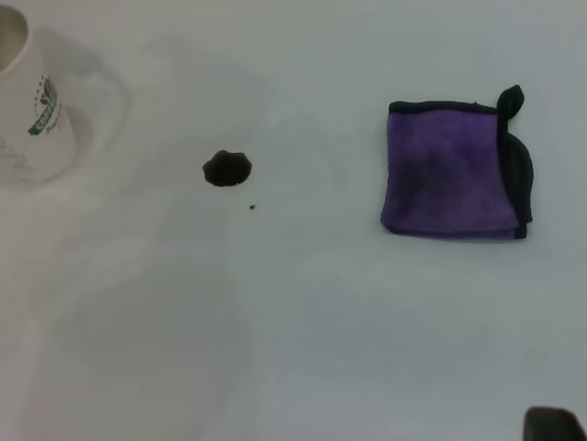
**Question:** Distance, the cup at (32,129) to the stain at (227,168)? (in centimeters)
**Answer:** 14.3cm

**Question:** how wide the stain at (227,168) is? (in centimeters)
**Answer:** 3.9cm

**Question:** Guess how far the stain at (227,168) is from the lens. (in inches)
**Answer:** 24.0in

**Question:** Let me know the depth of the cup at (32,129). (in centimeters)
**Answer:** 57.1cm

